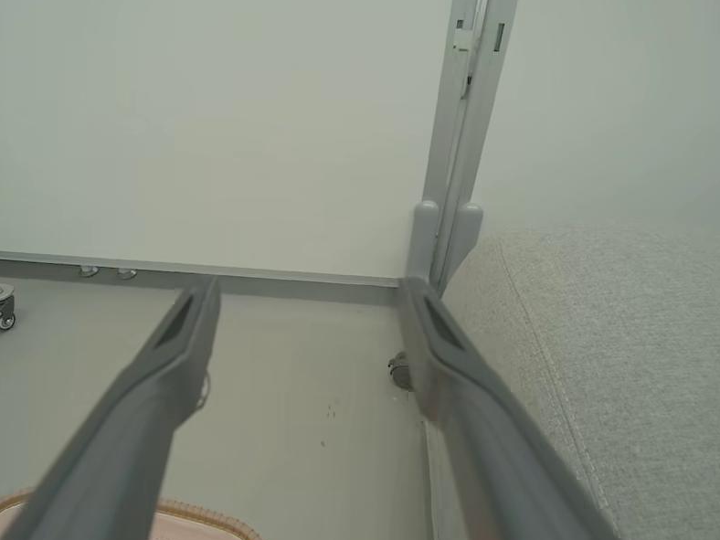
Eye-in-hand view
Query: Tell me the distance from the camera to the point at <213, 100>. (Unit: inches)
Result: ~26.0 inches
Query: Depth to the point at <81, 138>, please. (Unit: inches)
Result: ~27.0 inches
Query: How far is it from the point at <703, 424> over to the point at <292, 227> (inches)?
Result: ~24.3 inches
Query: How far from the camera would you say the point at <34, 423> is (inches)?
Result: ~23.7 inches
